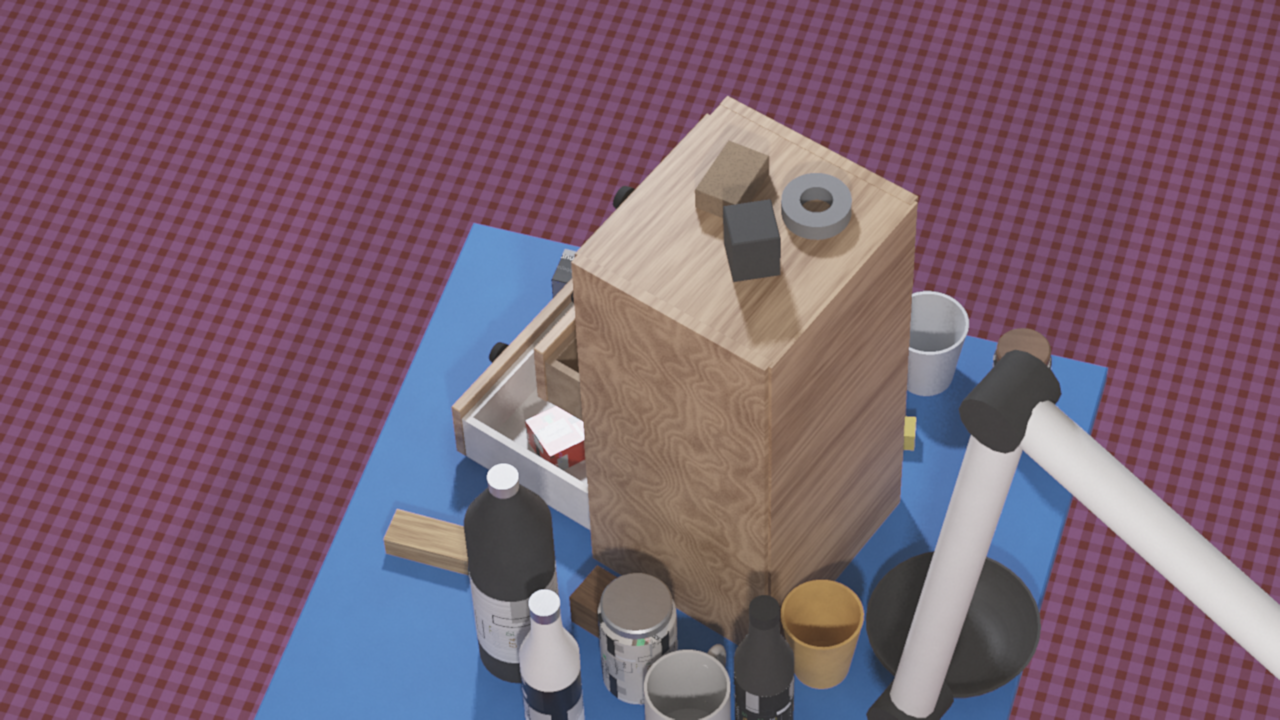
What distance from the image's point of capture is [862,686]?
3.477m

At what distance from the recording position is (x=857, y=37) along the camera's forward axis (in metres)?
5.143

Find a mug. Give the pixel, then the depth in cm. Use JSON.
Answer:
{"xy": [688, 686], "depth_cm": 342.7}

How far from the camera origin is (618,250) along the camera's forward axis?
3.188 metres

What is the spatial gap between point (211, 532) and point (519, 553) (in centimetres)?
140.2

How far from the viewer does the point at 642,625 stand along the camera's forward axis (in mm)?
3366

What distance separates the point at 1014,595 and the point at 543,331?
59.0 cm

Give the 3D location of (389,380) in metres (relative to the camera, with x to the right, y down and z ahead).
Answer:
(-0.356, 0.029, 4.773)

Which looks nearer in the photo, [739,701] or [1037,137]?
[739,701]

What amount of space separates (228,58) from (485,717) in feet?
6.363

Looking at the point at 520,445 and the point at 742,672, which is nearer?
the point at 742,672

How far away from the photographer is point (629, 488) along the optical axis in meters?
3.422

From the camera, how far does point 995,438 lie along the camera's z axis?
9.050ft

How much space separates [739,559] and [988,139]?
1.767m

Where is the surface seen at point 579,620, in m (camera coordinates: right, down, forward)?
(-0.063, 0.273, 3.520)

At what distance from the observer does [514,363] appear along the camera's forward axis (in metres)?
3.641

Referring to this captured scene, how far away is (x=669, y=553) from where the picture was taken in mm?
3465

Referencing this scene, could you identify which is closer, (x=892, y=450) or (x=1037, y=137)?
(x=892, y=450)
